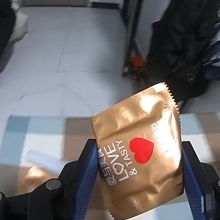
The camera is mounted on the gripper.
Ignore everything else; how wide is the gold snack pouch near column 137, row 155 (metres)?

approximately 0.045 metres

